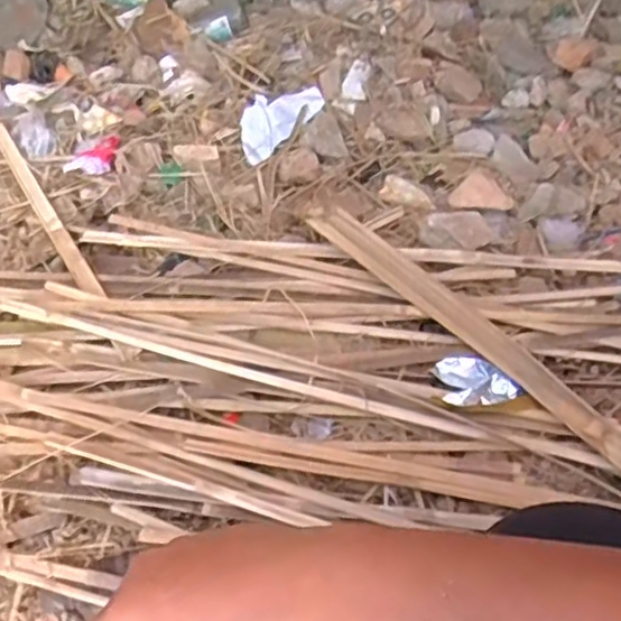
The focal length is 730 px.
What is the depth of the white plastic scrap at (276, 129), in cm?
119.9
